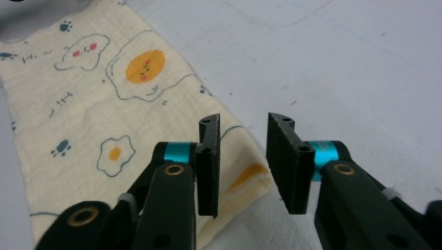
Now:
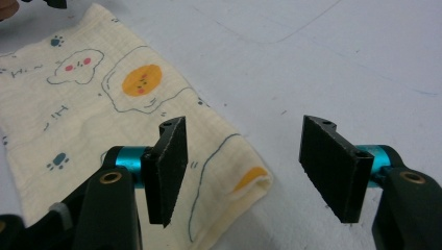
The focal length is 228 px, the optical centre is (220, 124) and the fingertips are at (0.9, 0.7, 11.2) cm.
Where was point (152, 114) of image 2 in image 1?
[153, 102]
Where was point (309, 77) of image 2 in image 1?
[324, 64]
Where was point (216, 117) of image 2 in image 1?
[218, 107]
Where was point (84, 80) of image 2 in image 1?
[90, 66]
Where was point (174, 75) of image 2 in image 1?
[177, 61]
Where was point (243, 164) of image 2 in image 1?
[242, 160]
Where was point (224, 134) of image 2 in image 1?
[225, 126]
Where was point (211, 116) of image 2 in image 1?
[212, 105]
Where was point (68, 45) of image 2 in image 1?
[76, 30]
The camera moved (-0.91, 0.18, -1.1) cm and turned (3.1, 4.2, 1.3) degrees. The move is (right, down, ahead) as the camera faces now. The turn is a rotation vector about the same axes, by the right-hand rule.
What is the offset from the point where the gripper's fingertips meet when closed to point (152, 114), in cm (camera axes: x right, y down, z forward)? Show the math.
Same point in image 1: (153, 102)
Lens distortion: small
Without the rotation = (153, 102) rotated by (-3.1, -4.2, -1.3) degrees = (134, 116)
Disparity in x = 134 - 152 = -18 px
Pixels from centre = 134 - 220 = -86 px
Depth = (focal length * move right - pixels from centre * move ahead) / disparity = (228 * (-0.91) - (-86) * (-1.1)) / (-18) = (-207.48 - 94.6) / (-18) = -302.08 / (-18) = 16.8 cm
Right of the camera = (x - centre x) * depth / focal length = (152 - 220) * 16.8 / 228 = -5.0 cm
Down from the camera = (y - centre y) * depth / focal length = (114 - 124) * 16.8 / 228 = -0.7 cm
Offset = (right, down, depth) - fingertips = (-5.0, -0.7, 16.8) - (0.9, 0.7, 11.2) = (-5.9, -1.4, 5.6) cm
Between the fingers? no
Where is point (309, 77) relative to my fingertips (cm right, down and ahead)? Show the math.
Same point in image 1: (324, 64)
Lens distortion: small
Without the rotation = (324, 64) rotated by (-3.1, -4.2, -1.3) degrees = (302, 77)
Disparity in x = 302 - 309 = -7 px, too small to triangulate
Estimated depth ≈ 17.8 cm
Right of the camera = (x - centre x) * depth / focal length = (309 - 220) * 17.8 / 228 = 6.9 cm
Down from the camera = (y - centre y) * depth / focal length = (77 - 124) * 17.8 / 228 = -3.7 cm
Offset = (right, down, depth) - fingertips = (6.9, -3.7, 17.8) - (0.9, 0.7, 11.2) = (6.0, -4.4, 6.6) cm
Between the fingers? no
